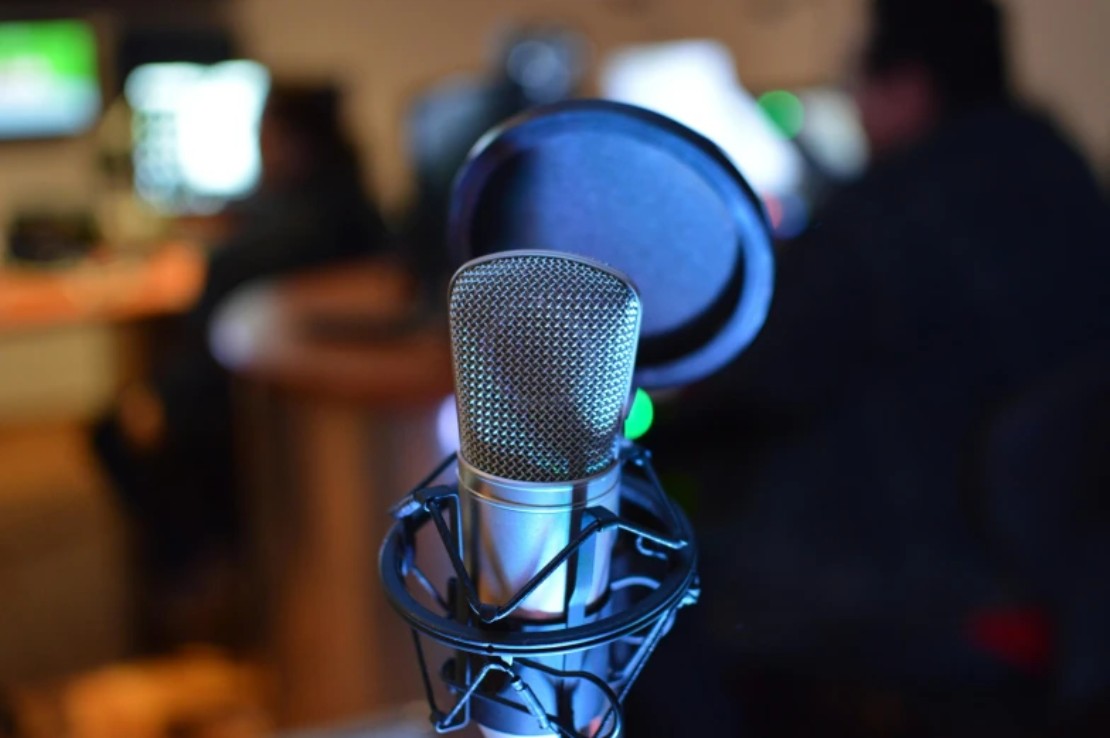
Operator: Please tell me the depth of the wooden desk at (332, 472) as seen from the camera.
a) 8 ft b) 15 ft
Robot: a
